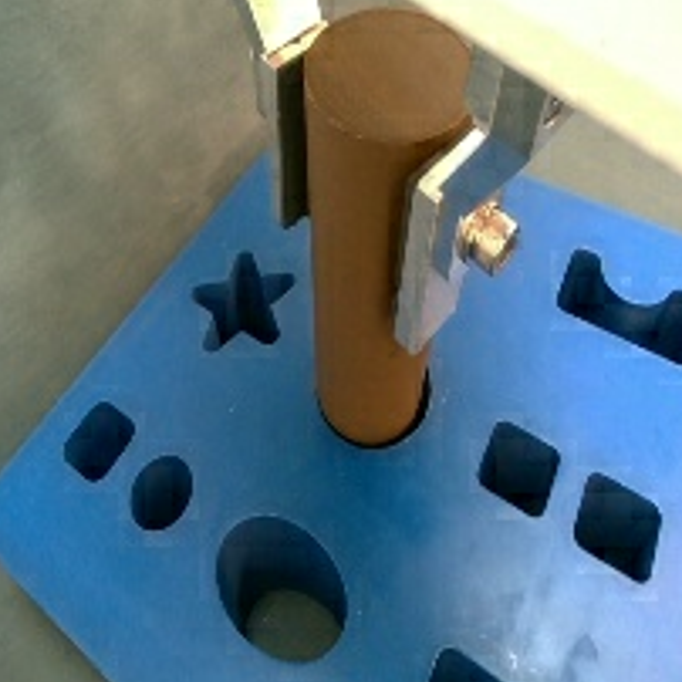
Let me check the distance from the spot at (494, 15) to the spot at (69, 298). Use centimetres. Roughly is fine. 24 centimetres
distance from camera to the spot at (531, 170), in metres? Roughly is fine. 0.34 metres
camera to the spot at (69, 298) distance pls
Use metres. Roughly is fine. 0.26 metres
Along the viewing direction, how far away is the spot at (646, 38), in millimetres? 65 millimetres
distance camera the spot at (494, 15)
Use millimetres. 74 millimetres
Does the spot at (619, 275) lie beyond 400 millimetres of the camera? no
